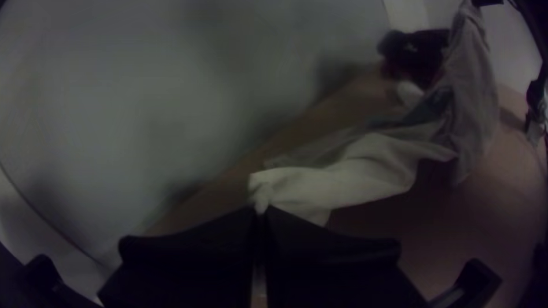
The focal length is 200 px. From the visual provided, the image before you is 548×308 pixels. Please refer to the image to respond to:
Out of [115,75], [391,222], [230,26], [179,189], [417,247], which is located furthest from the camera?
[179,189]

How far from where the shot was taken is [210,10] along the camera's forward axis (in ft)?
1.426

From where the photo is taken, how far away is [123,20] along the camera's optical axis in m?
0.322

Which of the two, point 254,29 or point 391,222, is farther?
point 254,29

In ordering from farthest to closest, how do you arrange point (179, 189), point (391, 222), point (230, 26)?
point (179, 189)
point (230, 26)
point (391, 222)

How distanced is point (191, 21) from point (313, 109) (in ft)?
1.443

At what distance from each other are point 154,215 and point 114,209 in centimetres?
15.3

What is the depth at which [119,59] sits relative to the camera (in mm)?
361

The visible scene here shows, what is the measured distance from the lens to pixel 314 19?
23.86 inches

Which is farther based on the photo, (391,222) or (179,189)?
(179,189)

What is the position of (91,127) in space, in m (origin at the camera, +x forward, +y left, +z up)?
(0.379, 0.505, 0.077)

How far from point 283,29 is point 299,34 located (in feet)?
0.227

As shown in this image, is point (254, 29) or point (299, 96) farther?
point (299, 96)

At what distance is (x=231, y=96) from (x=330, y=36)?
1.555 ft

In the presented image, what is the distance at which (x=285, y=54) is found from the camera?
24.10 inches

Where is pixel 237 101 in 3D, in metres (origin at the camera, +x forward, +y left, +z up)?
(0.593, 0.110, 0.161)

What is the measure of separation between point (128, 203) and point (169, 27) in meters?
0.558

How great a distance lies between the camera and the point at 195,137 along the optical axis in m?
0.565

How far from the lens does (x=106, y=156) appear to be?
431 millimetres

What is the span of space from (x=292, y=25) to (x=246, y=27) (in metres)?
0.171

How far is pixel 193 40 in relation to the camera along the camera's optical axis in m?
0.451

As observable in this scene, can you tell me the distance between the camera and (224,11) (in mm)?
456

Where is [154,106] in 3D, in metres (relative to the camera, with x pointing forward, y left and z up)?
(0.465, 0.326, 0.134)
